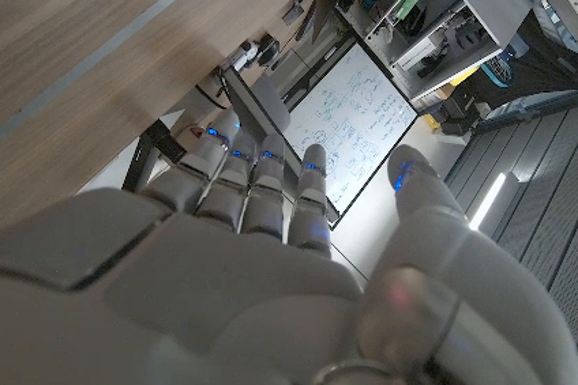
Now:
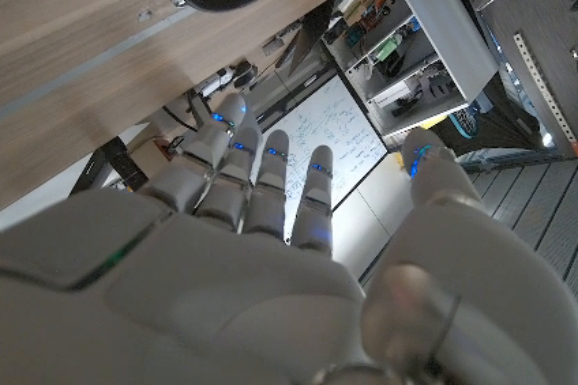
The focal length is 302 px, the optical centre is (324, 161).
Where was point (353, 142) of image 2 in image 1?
[381, 109]
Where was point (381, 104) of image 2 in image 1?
[405, 66]
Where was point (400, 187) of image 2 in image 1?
[433, 150]
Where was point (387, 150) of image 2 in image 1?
[417, 113]
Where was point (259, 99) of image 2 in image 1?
[282, 80]
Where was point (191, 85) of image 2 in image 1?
[220, 58]
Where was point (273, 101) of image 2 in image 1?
[295, 80]
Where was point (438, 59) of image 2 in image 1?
[464, 5]
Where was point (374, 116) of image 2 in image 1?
[399, 80]
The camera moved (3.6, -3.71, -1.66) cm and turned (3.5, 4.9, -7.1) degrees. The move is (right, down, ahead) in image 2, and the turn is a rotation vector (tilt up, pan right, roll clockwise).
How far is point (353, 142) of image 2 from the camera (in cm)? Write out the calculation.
Match in image 1: (381, 109)
Lens distortion: small
With the camera's turn undone = (381, 109) rotated by (-3.5, -4.9, 7.1) degrees = (359, 134)
Shift in y = 134 - 142 = -8 px, too small to triangulate
Depth by eye ≈ 231.0 cm
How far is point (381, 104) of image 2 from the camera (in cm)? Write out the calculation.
Match in image 1: (405, 66)
Lens distortion: small, but non-square pixels can throw off triangulation
Depth by eye ≈ 243.2 cm
